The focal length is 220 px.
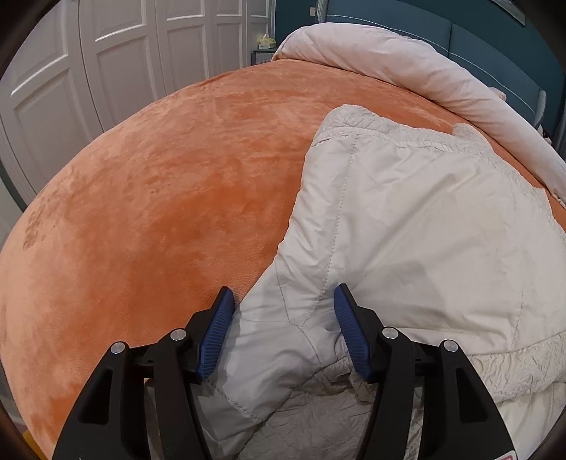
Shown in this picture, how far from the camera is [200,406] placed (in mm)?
74

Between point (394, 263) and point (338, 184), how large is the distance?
6.0 cm

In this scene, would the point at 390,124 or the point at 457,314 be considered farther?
the point at 390,124

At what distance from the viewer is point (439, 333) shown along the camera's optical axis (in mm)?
93

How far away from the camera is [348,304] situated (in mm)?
94

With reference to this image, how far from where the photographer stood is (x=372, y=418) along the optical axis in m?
0.041

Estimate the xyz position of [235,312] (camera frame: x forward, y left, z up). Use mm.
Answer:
(109, 26, -39)

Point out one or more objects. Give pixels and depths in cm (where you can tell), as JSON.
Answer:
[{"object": "orange bed cover", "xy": [159, 197], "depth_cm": 15.7}, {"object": "rolled pale pink duvet", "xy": [406, 67]}, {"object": "large cream quilted jacket", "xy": [406, 226], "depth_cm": 12.2}]

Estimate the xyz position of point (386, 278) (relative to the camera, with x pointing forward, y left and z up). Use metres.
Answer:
(0.116, -0.059, -0.023)

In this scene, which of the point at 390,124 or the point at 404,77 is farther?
the point at 404,77

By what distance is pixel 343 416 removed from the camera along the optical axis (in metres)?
0.079

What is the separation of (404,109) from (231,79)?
396 millimetres

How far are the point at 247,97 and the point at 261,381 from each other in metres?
0.378

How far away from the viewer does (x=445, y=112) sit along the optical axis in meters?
0.453

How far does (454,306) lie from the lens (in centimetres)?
9.2

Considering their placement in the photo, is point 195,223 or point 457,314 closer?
point 457,314

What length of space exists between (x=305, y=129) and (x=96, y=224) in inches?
9.51

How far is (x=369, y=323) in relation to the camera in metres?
0.081
